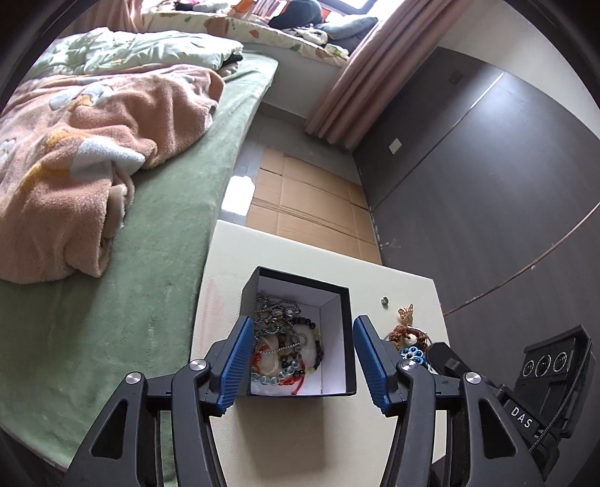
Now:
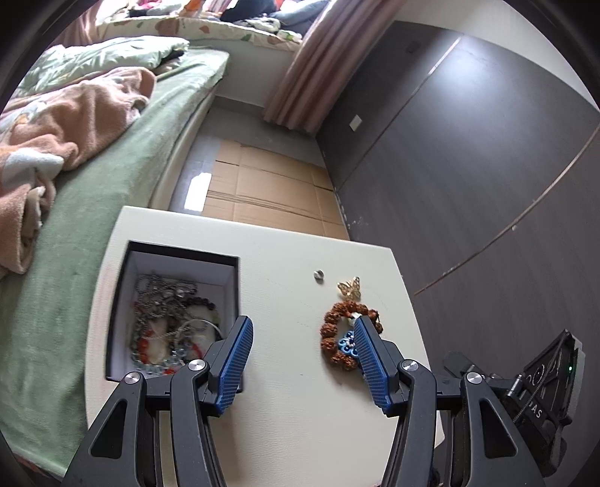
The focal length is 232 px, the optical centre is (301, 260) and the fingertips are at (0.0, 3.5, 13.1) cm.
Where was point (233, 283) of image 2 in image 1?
[339, 308]
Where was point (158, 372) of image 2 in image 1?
[274, 382]
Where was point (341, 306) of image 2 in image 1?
[402, 328]
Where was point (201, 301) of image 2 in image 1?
[305, 320]
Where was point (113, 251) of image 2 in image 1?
[213, 266]
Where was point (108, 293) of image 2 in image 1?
[213, 308]
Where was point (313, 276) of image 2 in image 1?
[380, 301]
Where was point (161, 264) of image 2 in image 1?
[277, 287]
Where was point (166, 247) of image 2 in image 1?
[291, 275]
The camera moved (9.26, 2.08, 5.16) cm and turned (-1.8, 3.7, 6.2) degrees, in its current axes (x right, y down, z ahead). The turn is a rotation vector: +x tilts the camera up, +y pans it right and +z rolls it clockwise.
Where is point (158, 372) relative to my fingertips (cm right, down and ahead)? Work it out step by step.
Same point in image 1: (274, 382)
Lens distortion: too large to triangulate
Depth ≈ 15.1 cm
Right of the camera ≈ -12.1 cm
Down from the camera ≈ 9.4 cm
From the fingertips = (right, down, depth) - fingertips = (-12.1, 9.4, 15.1) - (0.0, 3.5, 13.1) = (-12.1, 5.9, 2.0) cm
Between the fingers? no
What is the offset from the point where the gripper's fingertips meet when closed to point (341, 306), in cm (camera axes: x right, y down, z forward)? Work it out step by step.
Same point in image 1: (402, 328)
Lens distortion: too large to triangulate
Depth ≈ 27.6 cm
Right of the camera = (x - centre x) · depth / focal length = (341 - 301) · 27.6 / 232 = 4.8 cm
Down from the camera = (y - centre y) · depth / focal length = (306 - 260) · 27.6 / 232 = 5.5 cm
From the fingertips = (right, down, depth) - fingertips = (4.8, 5.5, 27.6) - (0.0, 3.5, 13.1) = (4.8, 2.0, 14.5) cm
Between the fingers? no
